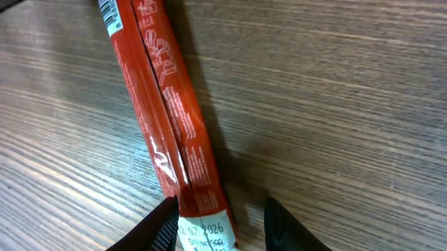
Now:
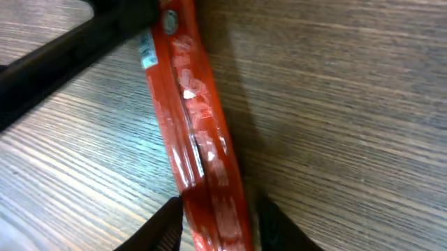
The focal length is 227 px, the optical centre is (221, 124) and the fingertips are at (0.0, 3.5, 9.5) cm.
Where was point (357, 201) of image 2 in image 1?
[387, 208]
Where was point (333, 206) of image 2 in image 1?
[360, 214]
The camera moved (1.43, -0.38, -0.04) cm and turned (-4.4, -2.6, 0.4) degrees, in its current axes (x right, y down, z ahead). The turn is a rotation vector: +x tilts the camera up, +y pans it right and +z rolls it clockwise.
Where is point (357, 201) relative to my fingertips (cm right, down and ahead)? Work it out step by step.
Same point in image 1: (387, 208)
Lens distortion: small
Without the rotation = (387, 208) rotated by (4.4, 2.6, -0.4) degrees = (399, 190)
Shift in x = 399 - 357 = 42 px
Pixels from centre = 399 - 221 = 178 px
Depth = (focal length × move right - pixels from centre × move ahead) / shift = (227 × 1.43 - 178 × (-0.04)) / 42 = (324.61 - (-7.12)) / 42 = 331.73 / 42 = 7.9 cm
Right of the camera = (x - centre x) × depth / focal length = (357 - 221) × 7.9 / 227 = 4.7 cm
Down from the camera = (y - centre y) × depth / focal length = (201 - 124) × 7.9 / 227 = 2.7 cm
From the fingertips = (right, down, depth) - fingertips = (4.7, 2.7, 7.9) - (0.0, 3.5, 9.5) = (4.7, -0.8, -1.6) cm
Between the fingers? maybe
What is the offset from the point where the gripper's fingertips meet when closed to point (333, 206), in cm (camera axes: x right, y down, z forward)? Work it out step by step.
Same point in image 1: (360, 214)
Lens distortion: small
Without the rotation = (360, 214) rotated by (4.4, 2.6, -0.4) degrees = (371, 196)
Shift in x = 371 - 333 = 38 px
Pixels from centre = 371 - 221 = 150 px
Depth = (focal length × move right - pixels from centre × move ahead) / shift = (227 × 1.43 - 150 × (-0.04)) / 38 = (324.61 - (-6)) / 38 = 330.61 / 38 = 8.7 cm
Right of the camera = (x - centre x) × depth / focal length = (333 - 221) × 8.7 / 227 = 4.3 cm
Down from the camera = (y - centre y) × depth / focal length = (206 - 124) × 8.7 / 227 = 3.1 cm
From the fingertips = (right, down, depth) - fingertips = (4.3, 3.1, 8.7) - (0.0, 3.5, 9.5) = (4.3, -0.4, -0.8) cm
Between the fingers? maybe
